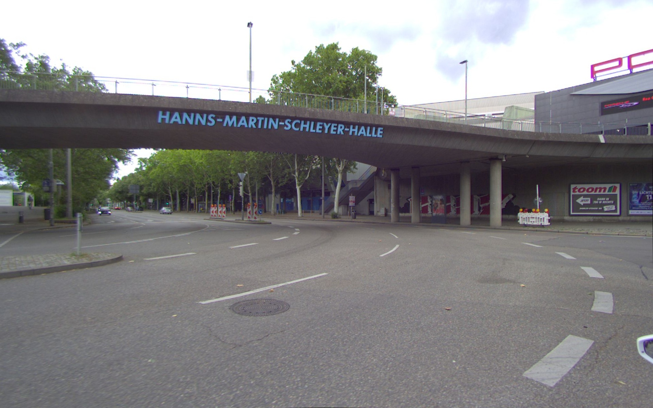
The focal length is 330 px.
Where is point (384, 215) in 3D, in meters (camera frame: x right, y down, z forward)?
(6.91, 1.05, 41.98)

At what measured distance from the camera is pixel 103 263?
299 inches

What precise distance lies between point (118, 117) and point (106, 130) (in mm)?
1695

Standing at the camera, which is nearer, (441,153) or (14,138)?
(14,138)

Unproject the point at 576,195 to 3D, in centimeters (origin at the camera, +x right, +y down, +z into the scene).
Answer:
(2198, -94, 2971)

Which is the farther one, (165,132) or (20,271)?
(165,132)

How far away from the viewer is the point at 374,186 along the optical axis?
47.5 m

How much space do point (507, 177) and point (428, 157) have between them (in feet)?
36.0

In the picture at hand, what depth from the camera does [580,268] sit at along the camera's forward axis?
7.96m

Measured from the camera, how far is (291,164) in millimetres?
57804

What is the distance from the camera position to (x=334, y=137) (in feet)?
67.2

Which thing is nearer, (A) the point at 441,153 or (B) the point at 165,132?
(B) the point at 165,132

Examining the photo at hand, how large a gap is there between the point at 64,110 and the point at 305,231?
1257 centimetres

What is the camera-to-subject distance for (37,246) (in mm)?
10903

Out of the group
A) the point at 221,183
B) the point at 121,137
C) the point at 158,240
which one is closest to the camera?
the point at 158,240

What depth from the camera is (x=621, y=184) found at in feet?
94.8

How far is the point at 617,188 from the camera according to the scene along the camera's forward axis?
2892 cm

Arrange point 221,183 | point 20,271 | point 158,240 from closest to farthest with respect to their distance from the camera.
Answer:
point 20,271 < point 158,240 < point 221,183

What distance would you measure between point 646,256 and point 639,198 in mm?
25324

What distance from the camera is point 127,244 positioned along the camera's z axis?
11.4 m

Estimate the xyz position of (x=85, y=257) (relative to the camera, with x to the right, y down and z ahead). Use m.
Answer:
(-5.69, 1.14, 7.82)

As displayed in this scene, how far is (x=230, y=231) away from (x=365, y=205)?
132 feet

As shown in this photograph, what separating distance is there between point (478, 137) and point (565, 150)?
7.77 metres
